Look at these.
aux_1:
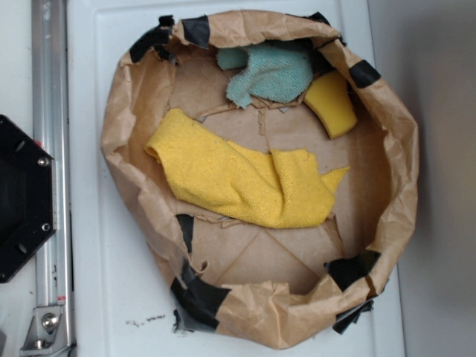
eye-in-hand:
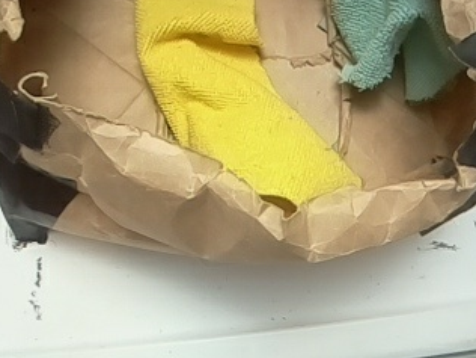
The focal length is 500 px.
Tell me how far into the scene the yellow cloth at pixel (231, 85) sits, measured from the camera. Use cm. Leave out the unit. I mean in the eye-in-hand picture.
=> 28.5
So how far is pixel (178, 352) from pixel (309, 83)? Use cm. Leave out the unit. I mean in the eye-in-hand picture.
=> 17.5
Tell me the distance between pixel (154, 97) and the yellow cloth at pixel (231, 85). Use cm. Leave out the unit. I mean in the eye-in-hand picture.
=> 5.1
